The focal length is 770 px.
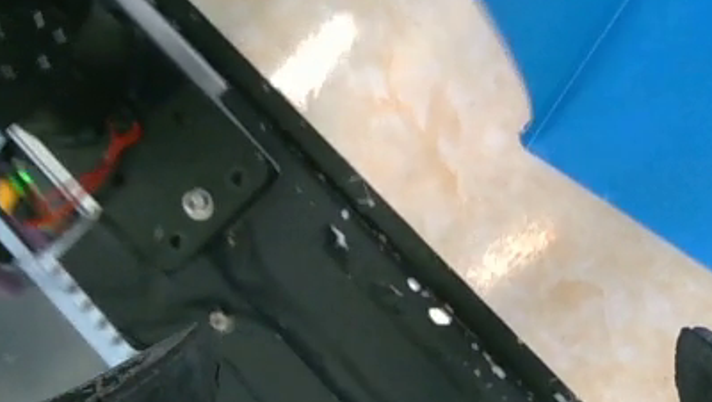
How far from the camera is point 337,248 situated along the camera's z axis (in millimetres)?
353

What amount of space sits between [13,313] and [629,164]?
292 mm

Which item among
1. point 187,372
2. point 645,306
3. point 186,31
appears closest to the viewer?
point 187,372

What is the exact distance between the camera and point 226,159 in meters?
0.360

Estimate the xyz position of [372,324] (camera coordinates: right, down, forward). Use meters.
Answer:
(0.008, 0.056, 0.346)

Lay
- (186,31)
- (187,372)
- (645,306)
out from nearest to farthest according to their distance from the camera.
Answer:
(187,372) → (645,306) → (186,31)

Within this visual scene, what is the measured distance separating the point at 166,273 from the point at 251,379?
0.063 meters

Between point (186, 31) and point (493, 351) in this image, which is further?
point (186, 31)

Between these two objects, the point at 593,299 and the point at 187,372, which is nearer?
the point at 187,372

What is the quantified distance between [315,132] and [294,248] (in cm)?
5.4

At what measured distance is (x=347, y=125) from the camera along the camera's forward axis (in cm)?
36.2

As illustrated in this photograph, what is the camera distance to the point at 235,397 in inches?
13.85

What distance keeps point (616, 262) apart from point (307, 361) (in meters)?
0.145

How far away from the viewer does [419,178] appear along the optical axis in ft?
1.154

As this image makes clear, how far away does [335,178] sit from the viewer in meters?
0.360

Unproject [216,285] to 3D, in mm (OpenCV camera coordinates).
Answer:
(-62, 39, 361)

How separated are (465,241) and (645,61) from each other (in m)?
0.114

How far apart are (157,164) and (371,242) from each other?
0.103m

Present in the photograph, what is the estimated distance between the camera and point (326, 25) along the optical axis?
369 millimetres

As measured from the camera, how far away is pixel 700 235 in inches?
12.59

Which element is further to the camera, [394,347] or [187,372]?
[394,347]

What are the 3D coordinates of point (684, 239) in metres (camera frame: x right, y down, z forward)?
(0.144, 0.017, 0.321)

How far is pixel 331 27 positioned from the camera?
1.208 ft
